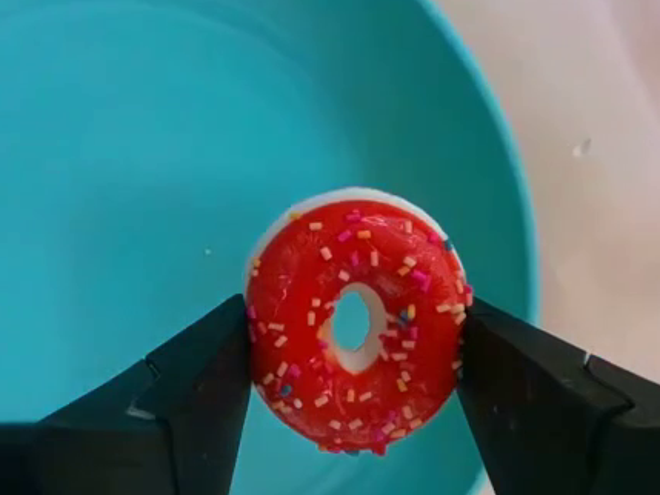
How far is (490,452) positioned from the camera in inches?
3.52

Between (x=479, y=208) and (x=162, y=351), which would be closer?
(x=162, y=351)

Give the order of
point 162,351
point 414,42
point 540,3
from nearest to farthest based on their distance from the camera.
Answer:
point 162,351 → point 414,42 → point 540,3

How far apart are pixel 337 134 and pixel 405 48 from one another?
0.027 meters

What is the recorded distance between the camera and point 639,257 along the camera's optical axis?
0.142 meters

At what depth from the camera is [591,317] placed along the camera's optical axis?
144mm

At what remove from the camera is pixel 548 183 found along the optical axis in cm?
13.6

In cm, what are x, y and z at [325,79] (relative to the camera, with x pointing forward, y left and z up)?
(12.3, 0.1, 4.2)

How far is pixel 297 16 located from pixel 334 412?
0.089 metres

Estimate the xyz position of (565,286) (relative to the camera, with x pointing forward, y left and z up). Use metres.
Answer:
(0.141, -0.065, -0.011)

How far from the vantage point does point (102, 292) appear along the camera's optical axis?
132 millimetres

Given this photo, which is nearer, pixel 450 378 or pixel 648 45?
pixel 450 378

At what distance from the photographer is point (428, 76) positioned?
11.0 cm

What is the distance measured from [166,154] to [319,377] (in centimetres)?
7.1

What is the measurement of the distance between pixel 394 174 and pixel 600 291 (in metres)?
0.069

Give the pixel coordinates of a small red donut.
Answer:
(359, 318)

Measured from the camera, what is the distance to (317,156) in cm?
12.8

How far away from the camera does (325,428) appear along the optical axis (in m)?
0.092
